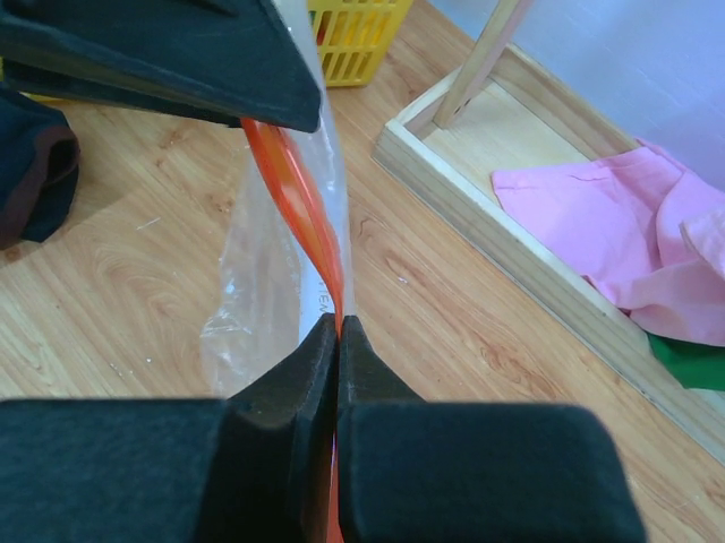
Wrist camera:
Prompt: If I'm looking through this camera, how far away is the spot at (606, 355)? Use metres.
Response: 0.431 metres

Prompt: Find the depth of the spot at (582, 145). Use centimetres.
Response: 54.4 centimetres

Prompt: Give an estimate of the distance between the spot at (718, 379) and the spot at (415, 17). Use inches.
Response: 21.3 inches

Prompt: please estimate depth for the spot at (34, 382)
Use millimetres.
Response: 319 millimetres

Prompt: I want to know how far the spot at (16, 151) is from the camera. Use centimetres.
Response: 32.1 centimetres

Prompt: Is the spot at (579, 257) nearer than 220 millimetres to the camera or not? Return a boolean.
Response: False

